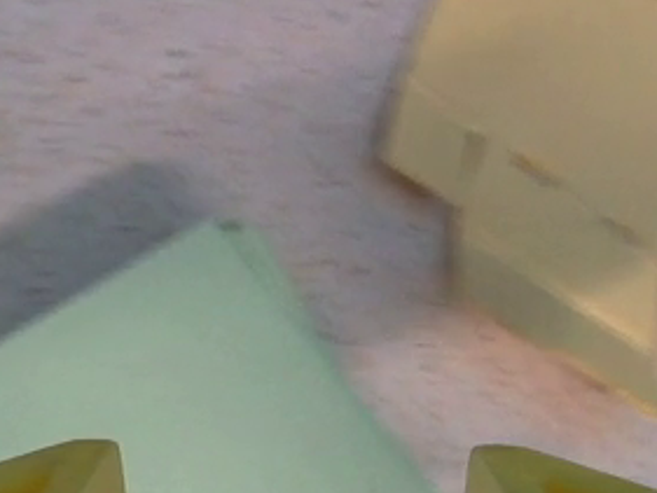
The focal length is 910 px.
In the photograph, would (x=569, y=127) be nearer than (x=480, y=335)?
No

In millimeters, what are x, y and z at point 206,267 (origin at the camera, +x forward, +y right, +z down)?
(237, -32, 5)

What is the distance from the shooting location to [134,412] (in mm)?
224

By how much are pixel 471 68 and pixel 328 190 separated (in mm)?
93

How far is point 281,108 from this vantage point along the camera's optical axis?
1.032 feet

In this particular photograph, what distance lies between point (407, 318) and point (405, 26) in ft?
0.394

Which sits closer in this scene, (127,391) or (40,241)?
(127,391)

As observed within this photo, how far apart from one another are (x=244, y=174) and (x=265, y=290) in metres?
0.067

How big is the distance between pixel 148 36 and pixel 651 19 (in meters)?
0.258

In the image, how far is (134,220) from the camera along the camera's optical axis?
27.4cm

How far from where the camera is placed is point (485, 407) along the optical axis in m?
0.316

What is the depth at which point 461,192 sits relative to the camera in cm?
33.8

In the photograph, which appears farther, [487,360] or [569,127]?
[569,127]

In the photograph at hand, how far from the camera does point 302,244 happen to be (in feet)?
0.988

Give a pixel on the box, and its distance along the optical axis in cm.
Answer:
(260, 449), 23.7 cm

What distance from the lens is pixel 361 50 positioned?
0.341 meters

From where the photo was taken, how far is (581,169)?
37.6 cm

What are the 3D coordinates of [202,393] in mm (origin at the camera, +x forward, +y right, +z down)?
(232, -32, 37)
